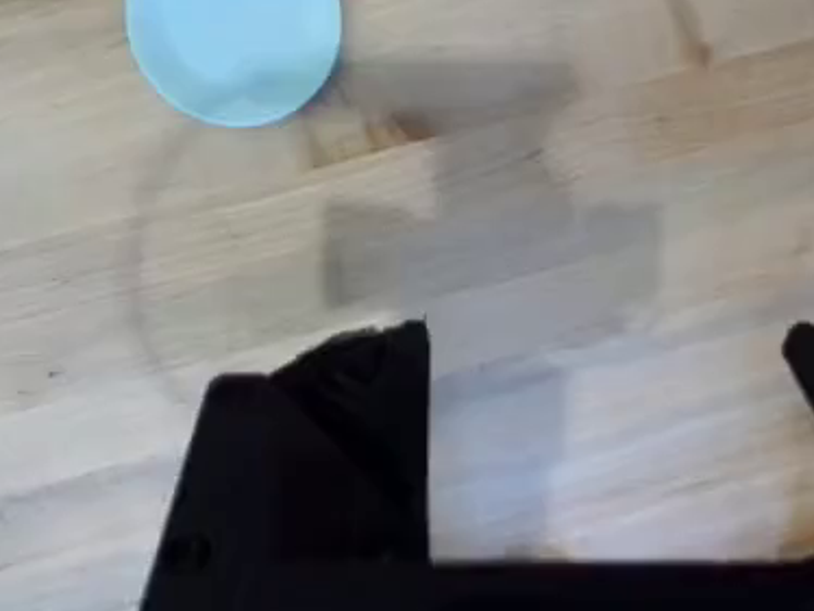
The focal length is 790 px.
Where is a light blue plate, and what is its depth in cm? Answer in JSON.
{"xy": [233, 14], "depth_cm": 43.1}
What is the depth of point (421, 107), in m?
0.450
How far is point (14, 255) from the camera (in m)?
0.448
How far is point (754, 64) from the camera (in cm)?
45.8
